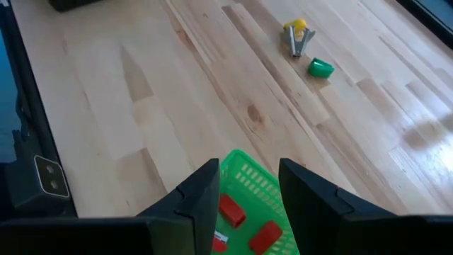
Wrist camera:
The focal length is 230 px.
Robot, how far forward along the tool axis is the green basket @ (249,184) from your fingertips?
The along-axis distance from the fingertips to the green basket @ (249,184) works out to 5.4 in.
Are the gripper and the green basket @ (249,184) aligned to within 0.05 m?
Nope.
